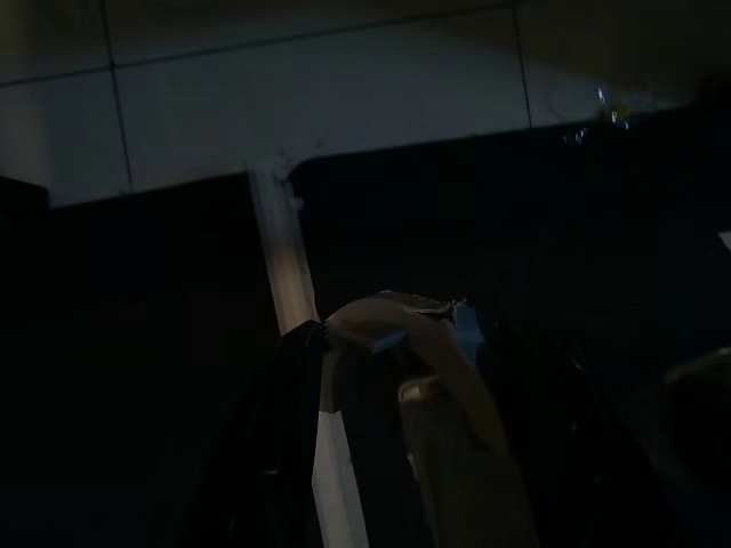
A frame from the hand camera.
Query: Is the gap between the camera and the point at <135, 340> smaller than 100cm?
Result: Yes
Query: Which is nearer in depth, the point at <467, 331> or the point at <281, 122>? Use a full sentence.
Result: Of the point at <467, 331> and the point at <281, 122>, the lower depth value goes to the point at <467, 331>.
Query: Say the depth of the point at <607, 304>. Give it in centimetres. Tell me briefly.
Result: The camera is separated from the point at <607, 304> by 66.4cm.
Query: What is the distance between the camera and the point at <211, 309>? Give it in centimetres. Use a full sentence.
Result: Seen from the camera, the point at <211, 309> lies at a depth of 65.8cm.
